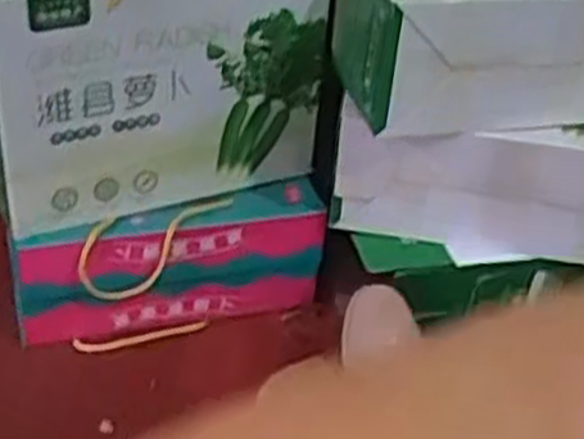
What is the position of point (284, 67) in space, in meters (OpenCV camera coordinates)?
(-0.008, -0.161, 1.028)

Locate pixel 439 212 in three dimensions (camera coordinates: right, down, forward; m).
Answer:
(0.154, -0.007, 1.014)

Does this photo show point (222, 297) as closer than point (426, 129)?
No

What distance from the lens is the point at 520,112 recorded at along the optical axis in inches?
37.58

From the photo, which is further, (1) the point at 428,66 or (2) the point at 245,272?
(2) the point at 245,272

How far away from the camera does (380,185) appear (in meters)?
1.007

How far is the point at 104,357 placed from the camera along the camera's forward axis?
1.057m

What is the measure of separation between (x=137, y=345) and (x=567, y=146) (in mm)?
508

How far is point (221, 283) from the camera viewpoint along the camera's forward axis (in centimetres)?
107.8

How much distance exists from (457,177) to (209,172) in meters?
0.267

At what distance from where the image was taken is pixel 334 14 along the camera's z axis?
3.280 ft

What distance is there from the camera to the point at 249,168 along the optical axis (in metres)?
1.083

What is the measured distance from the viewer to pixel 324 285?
3.590 feet

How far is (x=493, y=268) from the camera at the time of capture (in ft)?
3.402

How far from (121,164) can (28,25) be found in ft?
0.618

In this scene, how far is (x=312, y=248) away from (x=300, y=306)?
76 mm

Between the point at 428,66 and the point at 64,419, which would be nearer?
the point at 428,66

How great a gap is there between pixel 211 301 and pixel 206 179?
14.0cm

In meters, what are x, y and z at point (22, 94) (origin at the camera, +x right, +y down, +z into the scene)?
(-0.250, -0.116, 0.903)

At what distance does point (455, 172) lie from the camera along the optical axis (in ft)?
3.232

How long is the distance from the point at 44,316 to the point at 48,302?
0.076 feet
